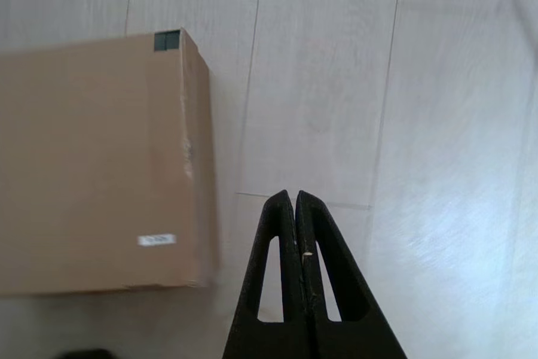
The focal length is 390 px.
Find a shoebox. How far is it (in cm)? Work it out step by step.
Position in the image: (78, 213)
Edges: (63, 47), (77, 291)
Size in pixels = √((77 - 63)² + (291 - 47)²) = 244 px
Actual size ≈ 32.4 cm
Depth = focal length · actual size / size in pixels = 390 · 32.4 / 244 = 51.8 cm
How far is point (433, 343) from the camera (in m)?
0.641
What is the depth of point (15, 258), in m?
0.495
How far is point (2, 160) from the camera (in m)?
0.507
